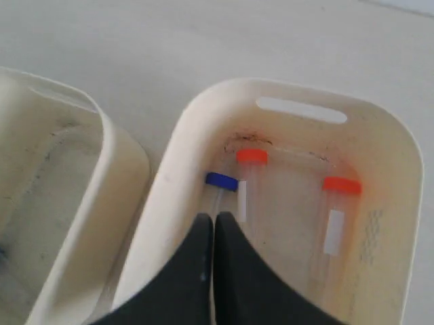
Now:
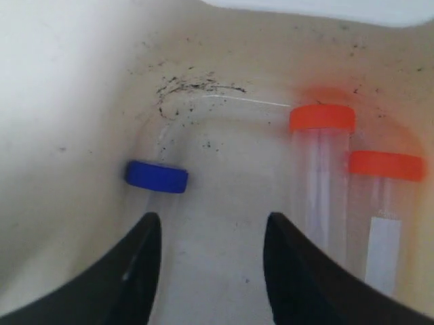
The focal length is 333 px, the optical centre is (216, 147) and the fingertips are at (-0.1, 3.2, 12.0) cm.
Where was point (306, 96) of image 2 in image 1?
[304, 149]
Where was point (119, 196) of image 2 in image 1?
[201, 191]
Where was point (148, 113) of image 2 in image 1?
[218, 149]
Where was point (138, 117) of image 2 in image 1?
[214, 151]
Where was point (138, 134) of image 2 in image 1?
[213, 159]
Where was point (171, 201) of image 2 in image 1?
[228, 195]
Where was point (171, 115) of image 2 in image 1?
[230, 151]
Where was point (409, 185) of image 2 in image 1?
[352, 196]
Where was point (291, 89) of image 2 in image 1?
[297, 145]
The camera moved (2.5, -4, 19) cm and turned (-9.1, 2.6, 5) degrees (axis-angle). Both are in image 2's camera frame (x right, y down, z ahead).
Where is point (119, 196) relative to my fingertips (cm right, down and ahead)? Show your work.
In image 1: (201, 191)
Lens distortion: small
Corrected for the turn = (201, 191) rotated by (9.1, -2.6, -5) degrees = (188, 140)
Shift in x = 188 - 119 = 69 px
Pixels from centre = 188 - 216 = -28 px
Depth = (focal length × move right - pixels from centre × move ahead) / shift = (333 × 2.5 - (-28) × 19) / 69 = (832.5 - (-532)) / 69 = 1364.5 / 69 = 19.8 cm
Right of the camera = (x - centre x) × depth / focal length = (119 - 216) × 19.8 / 333 = -5.8 cm
Down from the camera = (y - centre y) × depth / focal length = (196 - 147) × 19.8 / 333 = 2.9 cm
From the fingertips = (right, down, depth) - fingertips = (-5.8, 2.9, 19.8) - (-0.1, 3.2, 12.0) = (-5.7, -0.3, 7.8) cm
Between the fingers? no
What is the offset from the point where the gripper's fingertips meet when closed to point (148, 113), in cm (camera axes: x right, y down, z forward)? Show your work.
In image 1: (218, 149)
Lens distortion: small
Corrected for the turn = (218, 149) rotated by (9.1, -2.6, -5) degrees = (201, 96)
Shift in x = 201 - 148 = 53 px
Pixels from centre = 201 - 216 = -15 px
Depth = (focal length × move right - pixels from centre × move ahead) / shift = (333 × 2.5 - (-15) × 19) / 53 = (832.5 - (-285)) / 53 = 1117.5 / 53 = 21.1 cm
Right of the camera = (x - centre x) × depth / focal length = (148 - 216) × 21.1 / 333 = -4.3 cm
Down from the camera = (y - centre y) × depth / focal length = (113 - 147) × 21.1 / 333 = -2.2 cm
From the fingertips = (right, down, depth) - fingertips = (-4.3, -2.2, 21.1) - (-0.1, 3.2, 12.0) = (-4.2, -5.4, 9.1) cm
Between the fingers? no
